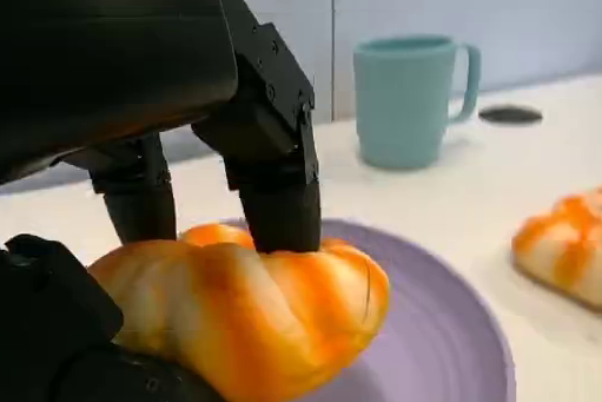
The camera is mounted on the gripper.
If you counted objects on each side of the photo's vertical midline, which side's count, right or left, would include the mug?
right

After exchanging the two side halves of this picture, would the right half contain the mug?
no

